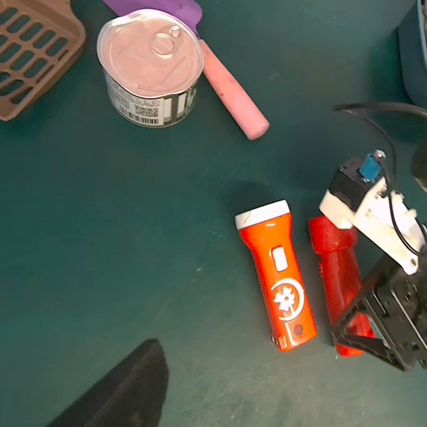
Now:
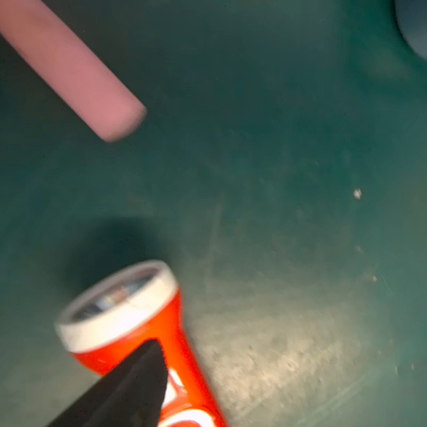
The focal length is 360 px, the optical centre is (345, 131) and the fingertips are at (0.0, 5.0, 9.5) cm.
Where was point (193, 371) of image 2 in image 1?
[293, 260]
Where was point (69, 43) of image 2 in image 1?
[240, 91]
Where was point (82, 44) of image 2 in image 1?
[245, 92]
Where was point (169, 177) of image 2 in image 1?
[276, 164]
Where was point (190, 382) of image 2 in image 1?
[292, 265]
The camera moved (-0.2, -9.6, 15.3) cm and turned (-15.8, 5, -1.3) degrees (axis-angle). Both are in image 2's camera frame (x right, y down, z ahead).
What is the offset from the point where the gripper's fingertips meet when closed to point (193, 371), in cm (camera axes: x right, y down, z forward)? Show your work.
Same point in image 1: (293, 260)
Lens distortion: small
Without the rotation = (293, 260) rotated by (15.8, -5, 1.3) degrees = (262, 155)
Shift in y = 155 − 371 = -216 px
Pixels from centre = 155 − 131 = 24 px
Depth = (focal length × move down − pixels from centre × move ahead) / shift = (360 × (-9.6) − 24 × 15.3) / (-216) = (-3456 − 367.2) / (-216) = -3823.2 / (-216) = 17.7 cm
Right of the camera ≈ -7.5 cm
Down from the camera ≈ 11.0 cm
Offset = (right, down, depth) − fingertips = (-7.5, 11.0, 17.7) − (0.0, 5.0, 9.5) = (-7.5, 6.0, 8.2) cm
Would the fingertips close on that exact spot? no
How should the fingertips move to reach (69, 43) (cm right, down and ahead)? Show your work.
Same point in image 1: (240, 91)
Lens distortion: small
Without the rotation = (240, 91) rotated by (15.8, -5, 1.3) degrees = (198, -22)
Shift in x = 198 − 69 = 129 px
Pixels from centre = 198 − 345 = -147 px
Depth = (focal length × move right − pixels from centre × move ahead) / shift = (360 × (-0.2) − (-147) × 15.3) / 129 = (-72 − (-2249.1)) / 129 = 2177.1 / 129 = 16.9 cm
Right of the camera ≈ -13.0 cm
Down from the camera ≈ -3.9 cm
Offset = (right, down, depth) − fingertips = (-13.0, -3.9, 16.9) − (0.0, 5.0, 9.5) = (-13.0, -8.9, 7.4) cm
Would the fingertips close on that exact spot? no
